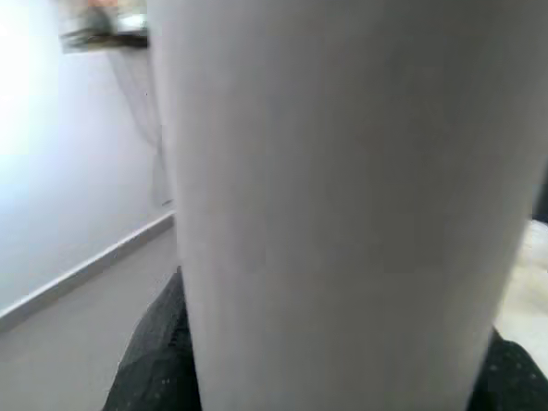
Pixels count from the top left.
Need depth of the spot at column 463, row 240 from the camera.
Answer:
51 millimetres
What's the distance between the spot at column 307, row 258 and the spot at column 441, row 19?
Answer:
32 millimetres
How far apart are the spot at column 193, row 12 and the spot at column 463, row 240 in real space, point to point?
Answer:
45 millimetres
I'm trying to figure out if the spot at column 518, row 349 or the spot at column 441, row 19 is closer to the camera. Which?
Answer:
the spot at column 441, row 19
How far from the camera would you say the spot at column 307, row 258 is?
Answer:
51 millimetres
